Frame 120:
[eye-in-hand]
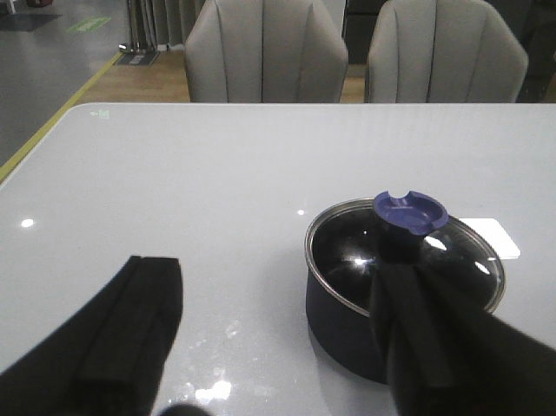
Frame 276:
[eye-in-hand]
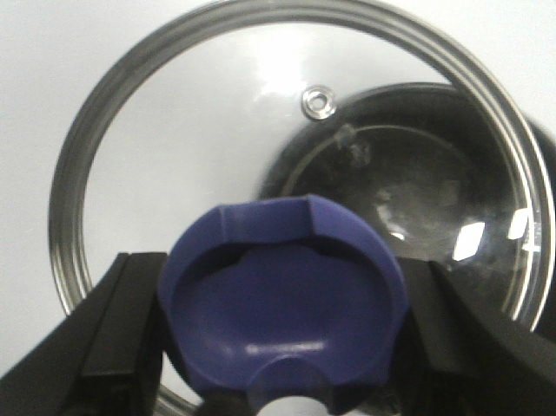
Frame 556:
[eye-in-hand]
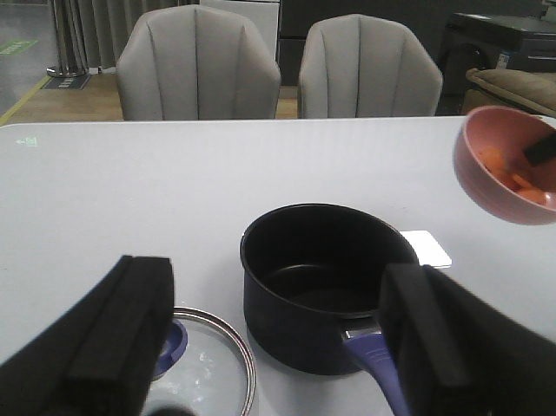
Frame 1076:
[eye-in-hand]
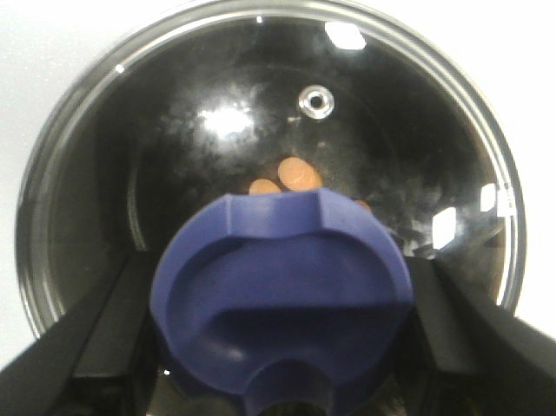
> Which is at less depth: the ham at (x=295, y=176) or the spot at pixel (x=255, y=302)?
the spot at pixel (x=255, y=302)
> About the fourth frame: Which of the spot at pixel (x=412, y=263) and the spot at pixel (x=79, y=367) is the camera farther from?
the spot at pixel (x=412, y=263)
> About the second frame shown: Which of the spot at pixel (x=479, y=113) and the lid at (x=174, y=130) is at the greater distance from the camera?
the lid at (x=174, y=130)
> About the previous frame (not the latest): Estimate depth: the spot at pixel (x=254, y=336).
416 millimetres
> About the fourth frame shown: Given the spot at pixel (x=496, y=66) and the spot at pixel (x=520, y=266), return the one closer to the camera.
the spot at pixel (x=520, y=266)
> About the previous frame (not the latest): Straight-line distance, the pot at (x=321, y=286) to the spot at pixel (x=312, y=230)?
64 millimetres
